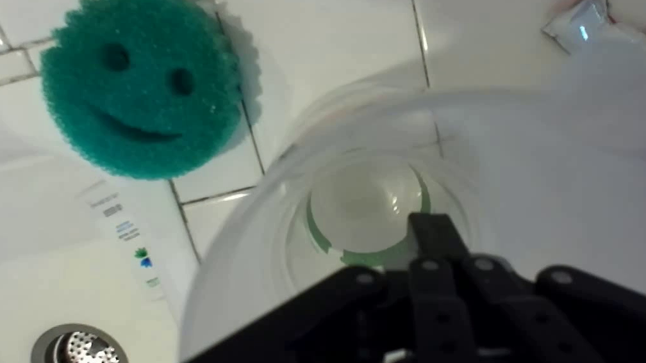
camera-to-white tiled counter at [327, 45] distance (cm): 27.6
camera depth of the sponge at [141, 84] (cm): 24.5
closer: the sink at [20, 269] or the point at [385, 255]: point at [385, 255]
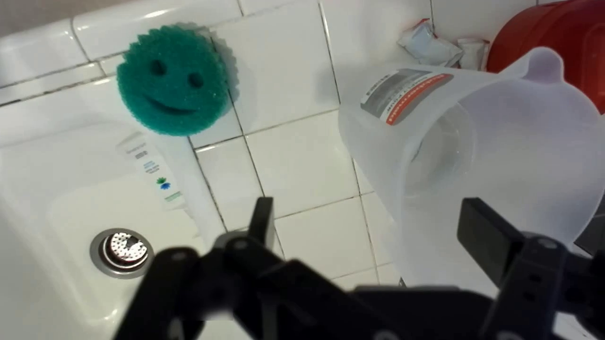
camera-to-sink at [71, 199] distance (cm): 58.3
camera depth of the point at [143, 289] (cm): 9.3
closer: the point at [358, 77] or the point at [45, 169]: point at [358, 77]
